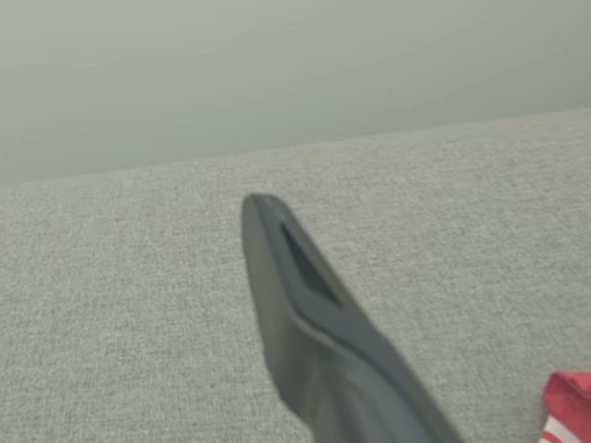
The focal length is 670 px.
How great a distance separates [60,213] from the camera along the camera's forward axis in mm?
409

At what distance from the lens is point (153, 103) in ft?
2.25

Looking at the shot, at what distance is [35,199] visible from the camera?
433mm

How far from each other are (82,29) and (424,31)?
1.078ft

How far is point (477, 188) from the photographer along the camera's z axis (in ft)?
1.32

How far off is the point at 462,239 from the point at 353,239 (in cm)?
5.0

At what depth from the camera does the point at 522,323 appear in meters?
0.31

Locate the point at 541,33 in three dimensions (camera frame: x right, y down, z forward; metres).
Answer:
(0.222, -0.179, 0.700)

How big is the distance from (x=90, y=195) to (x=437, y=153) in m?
0.22

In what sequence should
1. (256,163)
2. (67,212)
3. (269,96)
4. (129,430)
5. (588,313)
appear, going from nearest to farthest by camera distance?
(129,430), (588,313), (67,212), (256,163), (269,96)

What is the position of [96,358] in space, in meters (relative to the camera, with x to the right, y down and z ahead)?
(-0.087, 0.063, 0.296)

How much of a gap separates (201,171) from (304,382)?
37.4cm

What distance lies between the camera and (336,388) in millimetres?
80

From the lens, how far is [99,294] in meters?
0.33

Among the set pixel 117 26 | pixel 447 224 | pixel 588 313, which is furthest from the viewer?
pixel 117 26

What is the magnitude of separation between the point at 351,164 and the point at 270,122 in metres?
0.28

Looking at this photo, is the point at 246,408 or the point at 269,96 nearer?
the point at 246,408

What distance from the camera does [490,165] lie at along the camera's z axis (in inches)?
16.85

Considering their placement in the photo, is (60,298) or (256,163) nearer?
(60,298)

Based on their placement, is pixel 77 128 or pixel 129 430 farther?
pixel 77 128

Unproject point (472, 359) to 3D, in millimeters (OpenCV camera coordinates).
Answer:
(66, 53, 295)

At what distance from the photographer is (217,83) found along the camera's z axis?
26.87 inches

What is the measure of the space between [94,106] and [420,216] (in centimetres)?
41.8
